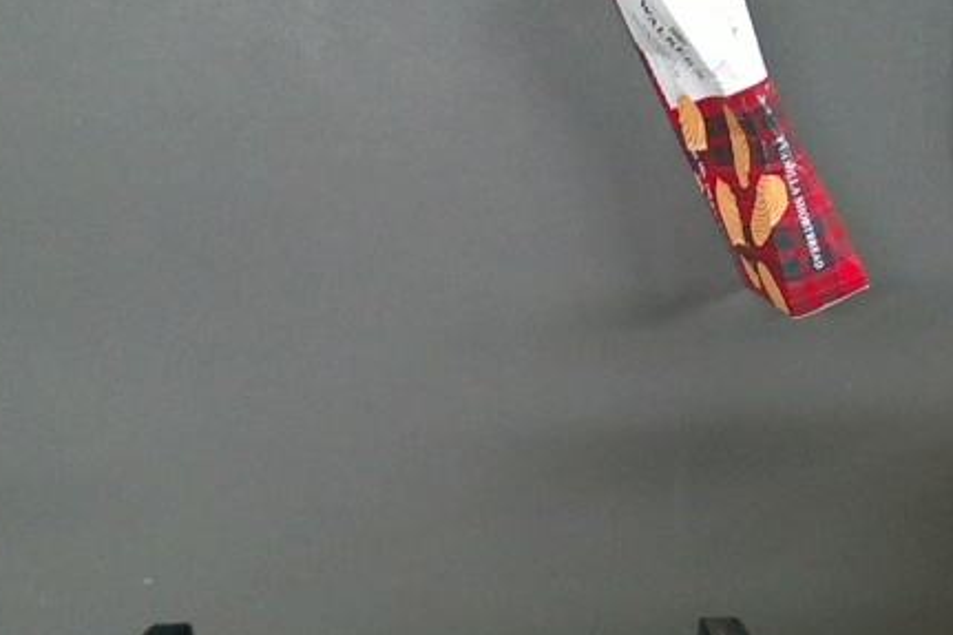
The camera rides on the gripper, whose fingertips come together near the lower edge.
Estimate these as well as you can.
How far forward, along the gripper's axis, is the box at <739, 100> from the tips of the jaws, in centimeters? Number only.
27.1
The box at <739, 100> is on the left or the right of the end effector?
right
